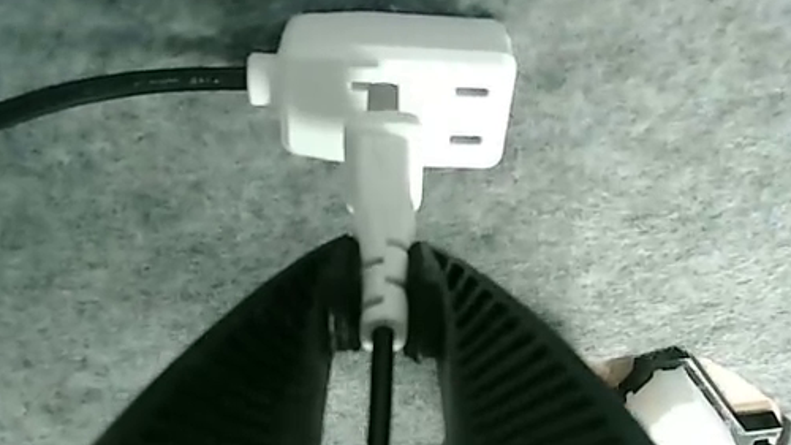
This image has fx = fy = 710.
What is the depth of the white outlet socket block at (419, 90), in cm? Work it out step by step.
Physical span ≈ 5.6 cm
Edges: (249, 80), (511, 96)
Span in the image = √((511 − 249)² + (96 − 80)²) = 262 px
Distance = focal length × physical span ÷ span in the image = 710 × 5.6 ÷ 262 = 15.2 cm
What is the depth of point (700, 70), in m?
0.173
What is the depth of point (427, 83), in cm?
14.8
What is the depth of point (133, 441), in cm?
8.1
